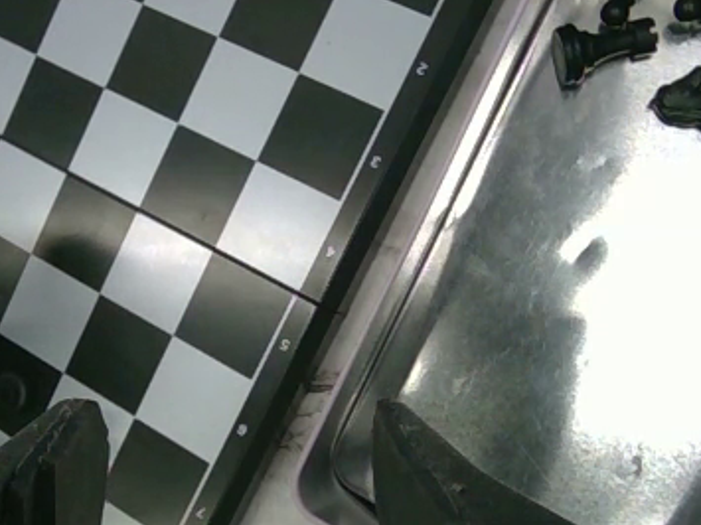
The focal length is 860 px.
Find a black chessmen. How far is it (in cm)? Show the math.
Position in the image: (583, 48)
Edge pixels: (554, 57), (654, 49)
Size in pixels = sqrt((654 - 554)^2 + (57 - 49)^2) = 100 px
Actual size: about 2.9 cm
Depth = focal length * actual size / size in pixels = 860 * 2.9 / 100 = 24.9 cm
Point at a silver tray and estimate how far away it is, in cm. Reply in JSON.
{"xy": [559, 324], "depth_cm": 26.4}
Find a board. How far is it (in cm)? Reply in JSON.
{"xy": [111, 36], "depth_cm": 30.0}
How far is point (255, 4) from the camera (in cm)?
28.3
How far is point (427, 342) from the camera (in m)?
0.276
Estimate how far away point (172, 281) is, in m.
0.291
